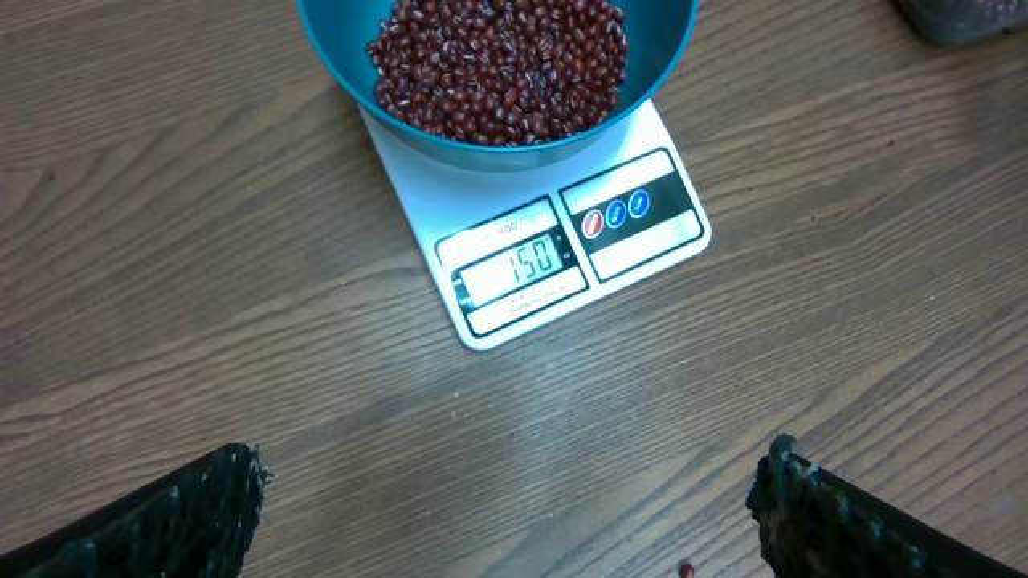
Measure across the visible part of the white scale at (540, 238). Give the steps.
Real size ≈ 15.2 cm
Opposite edges: (414, 235), (664, 125)
Size in the image = sqrt((664 - 414)^2 + (235 - 125)^2) = 273 px
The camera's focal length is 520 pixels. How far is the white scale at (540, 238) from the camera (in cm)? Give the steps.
Depth = focal length * real size / size in the image = 520 * 15.2 / 273 = 29.0 cm
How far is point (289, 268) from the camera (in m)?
0.288
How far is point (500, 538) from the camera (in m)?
0.270
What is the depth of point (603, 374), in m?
0.289
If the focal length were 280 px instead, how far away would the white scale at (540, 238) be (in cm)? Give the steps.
Depth = focal length * real size / size in the image = 280 * 15.2 / 273 = 15.6 cm
